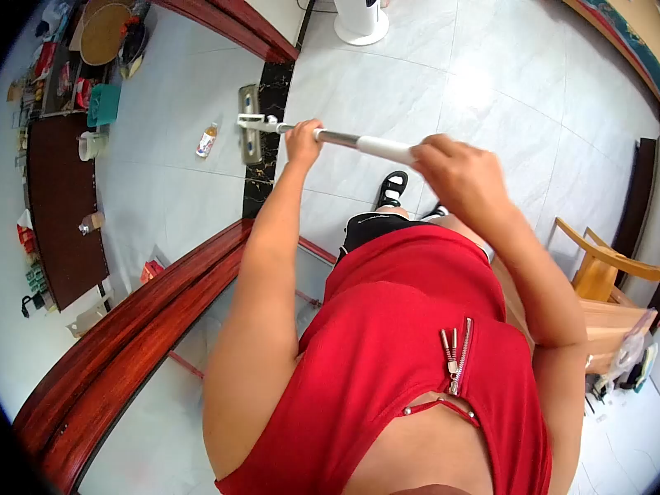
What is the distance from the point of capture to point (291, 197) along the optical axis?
0.436 m

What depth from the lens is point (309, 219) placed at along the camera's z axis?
1349 millimetres

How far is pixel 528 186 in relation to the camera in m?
1.097

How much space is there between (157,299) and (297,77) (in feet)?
3.883

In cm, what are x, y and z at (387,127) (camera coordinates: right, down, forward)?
(26.9, -57.6, 110.0)

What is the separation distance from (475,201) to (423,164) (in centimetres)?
7.4

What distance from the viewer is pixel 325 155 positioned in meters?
1.231

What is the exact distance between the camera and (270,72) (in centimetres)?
108.8

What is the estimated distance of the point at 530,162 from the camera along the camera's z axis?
1.039m

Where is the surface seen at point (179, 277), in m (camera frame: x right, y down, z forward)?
(-0.572, 0.118, 0.835)

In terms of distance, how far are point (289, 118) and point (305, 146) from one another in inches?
32.70

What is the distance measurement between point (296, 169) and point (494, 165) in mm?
349

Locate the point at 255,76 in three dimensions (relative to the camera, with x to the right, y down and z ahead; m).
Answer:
(-0.425, -0.915, 1.106)

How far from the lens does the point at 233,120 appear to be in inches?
47.35

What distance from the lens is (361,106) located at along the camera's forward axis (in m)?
1.087

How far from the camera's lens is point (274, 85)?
1124mm
